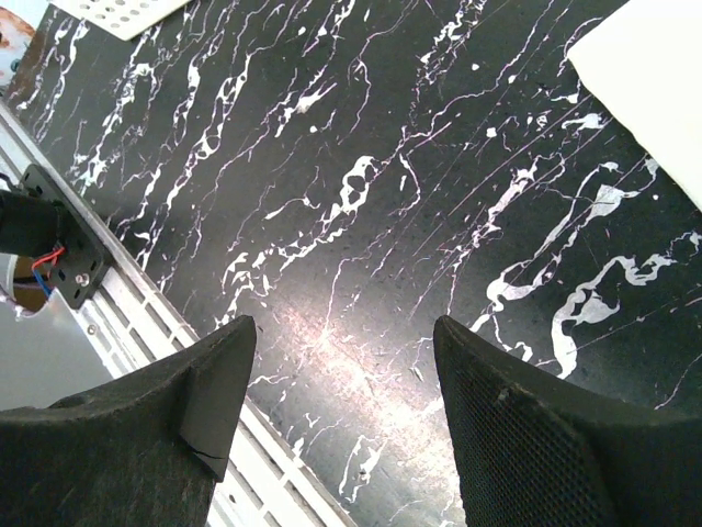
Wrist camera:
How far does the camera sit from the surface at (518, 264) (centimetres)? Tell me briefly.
The surface at (518, 264) lies at roughly 25.7cm from the camera.
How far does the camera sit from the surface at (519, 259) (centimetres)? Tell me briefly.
The surface at (519, 259) lies at roughly 25.7cm from the camera.
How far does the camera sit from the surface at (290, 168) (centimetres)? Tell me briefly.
The surface at (290, 168) lies at roughly 34.2cm from the camera.
